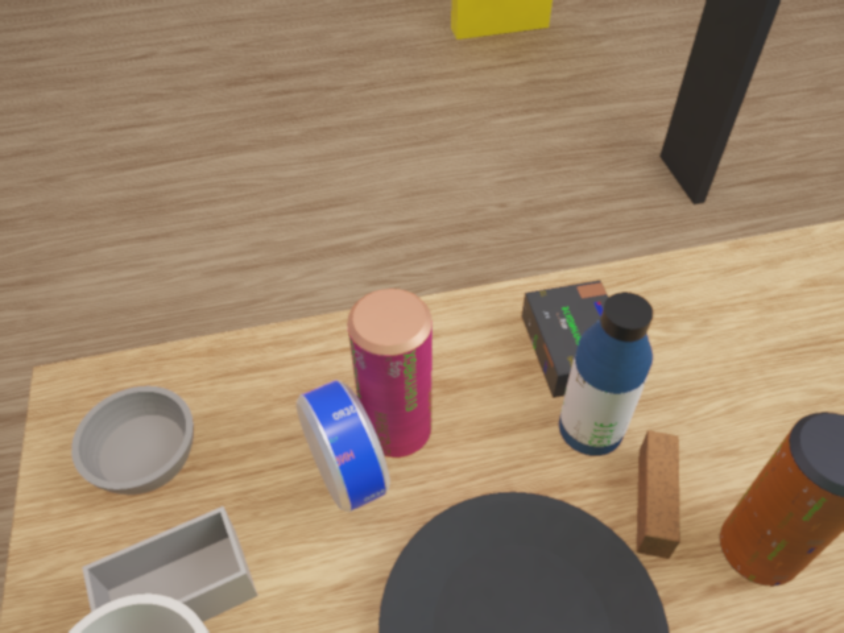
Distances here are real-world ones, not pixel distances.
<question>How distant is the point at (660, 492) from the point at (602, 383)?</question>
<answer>3.4 in</answer>
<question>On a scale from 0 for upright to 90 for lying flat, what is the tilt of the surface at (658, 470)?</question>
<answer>90°</answer>
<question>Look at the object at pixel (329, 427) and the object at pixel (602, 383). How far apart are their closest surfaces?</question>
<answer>5.4 in</answer>
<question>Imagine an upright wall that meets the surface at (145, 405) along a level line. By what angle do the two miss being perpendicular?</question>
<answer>71°</answer>
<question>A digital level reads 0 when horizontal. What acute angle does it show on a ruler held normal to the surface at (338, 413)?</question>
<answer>88°</answer>
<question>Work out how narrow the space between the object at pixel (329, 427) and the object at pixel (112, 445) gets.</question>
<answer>3.1 in</answer>
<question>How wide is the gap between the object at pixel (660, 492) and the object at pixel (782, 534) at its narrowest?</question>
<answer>1.3 in</answer>
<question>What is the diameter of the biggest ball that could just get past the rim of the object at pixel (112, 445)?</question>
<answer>2.9 in</answer>
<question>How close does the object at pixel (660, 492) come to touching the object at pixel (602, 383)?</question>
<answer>0.5 in</answer>
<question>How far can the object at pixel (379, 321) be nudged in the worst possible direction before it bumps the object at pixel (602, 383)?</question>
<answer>3.8 in</answer>
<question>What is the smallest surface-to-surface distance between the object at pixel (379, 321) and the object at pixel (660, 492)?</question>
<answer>6.0 in</answer>
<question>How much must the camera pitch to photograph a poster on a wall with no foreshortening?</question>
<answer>50°</answer>
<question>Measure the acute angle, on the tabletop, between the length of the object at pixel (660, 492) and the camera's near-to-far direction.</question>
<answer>13°</answer>
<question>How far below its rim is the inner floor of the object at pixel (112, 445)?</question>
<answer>0.9 in</answer>
